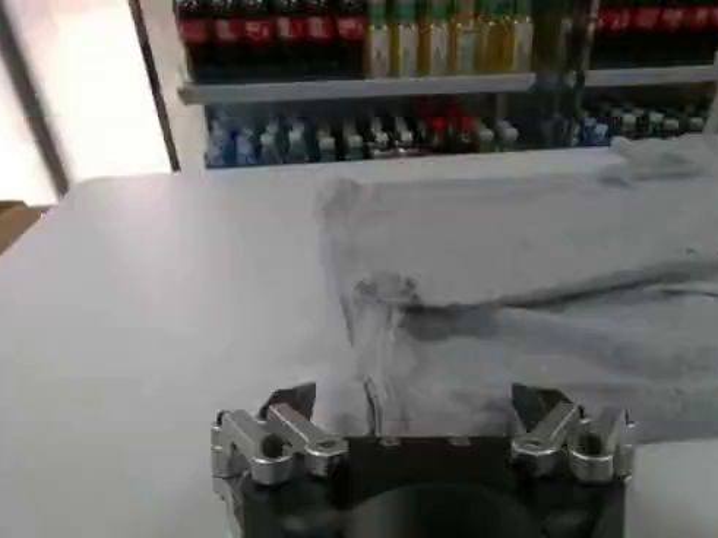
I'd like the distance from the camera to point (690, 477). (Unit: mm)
About 197 mm.
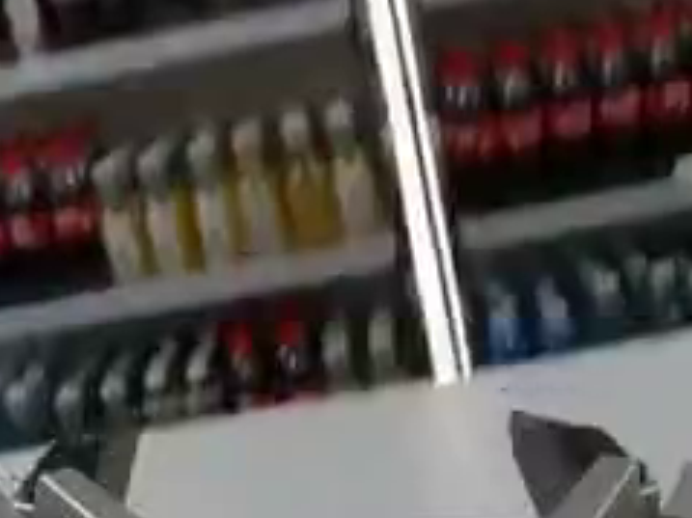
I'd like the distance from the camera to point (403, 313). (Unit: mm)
About 1557 mm.
